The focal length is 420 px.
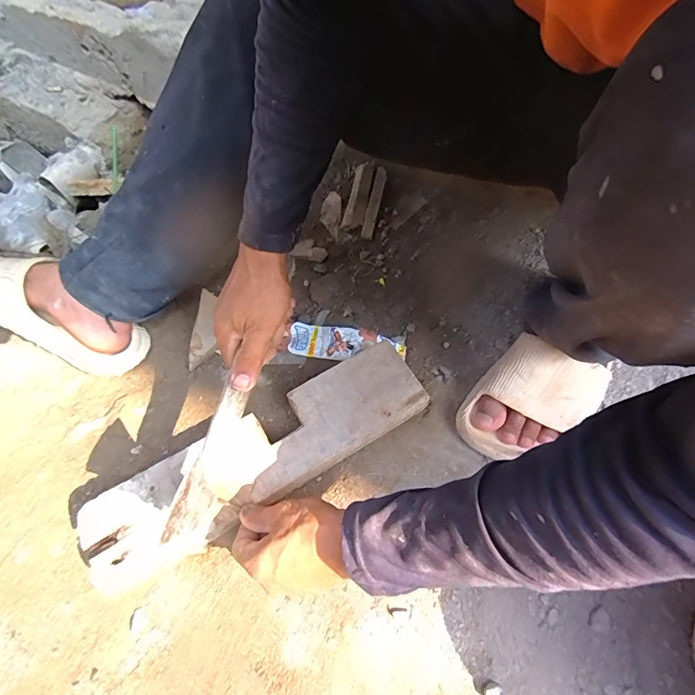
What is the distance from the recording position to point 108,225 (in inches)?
19.71

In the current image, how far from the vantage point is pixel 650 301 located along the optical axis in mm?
169

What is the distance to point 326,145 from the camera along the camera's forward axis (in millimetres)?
390

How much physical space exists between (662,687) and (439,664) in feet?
0.69

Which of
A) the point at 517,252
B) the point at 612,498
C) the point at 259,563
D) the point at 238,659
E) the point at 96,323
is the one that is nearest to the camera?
the point at 612,498

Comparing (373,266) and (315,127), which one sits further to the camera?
(373,266)

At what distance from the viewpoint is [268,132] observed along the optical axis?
1.208ft

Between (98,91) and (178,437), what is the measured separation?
2.706 ft

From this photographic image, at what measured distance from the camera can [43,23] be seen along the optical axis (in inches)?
32.31

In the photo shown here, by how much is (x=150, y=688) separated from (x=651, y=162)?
0.56m

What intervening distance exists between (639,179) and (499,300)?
453 millimetres

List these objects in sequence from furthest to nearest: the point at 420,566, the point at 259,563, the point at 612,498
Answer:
the point at 259,563 → the point at 420,566 → the point at 612,498

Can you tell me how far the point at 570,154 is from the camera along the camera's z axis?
0.46 meters

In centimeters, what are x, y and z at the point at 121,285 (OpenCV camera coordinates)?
(-28.6, -7.8, 52.8)

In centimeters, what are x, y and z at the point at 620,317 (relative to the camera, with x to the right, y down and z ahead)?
(12.5, -1.4, 19.1)

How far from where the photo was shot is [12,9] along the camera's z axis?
33.09 inches

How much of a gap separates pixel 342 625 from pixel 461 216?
0.57 meters

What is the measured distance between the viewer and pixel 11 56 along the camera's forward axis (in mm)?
943

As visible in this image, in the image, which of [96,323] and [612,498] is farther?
[96,323]

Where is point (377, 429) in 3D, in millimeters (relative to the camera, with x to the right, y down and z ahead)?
(35, 95, 481)

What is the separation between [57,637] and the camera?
42.7 cm

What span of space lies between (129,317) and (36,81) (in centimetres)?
76.5

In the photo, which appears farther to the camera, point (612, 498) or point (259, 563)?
point (259, 563)
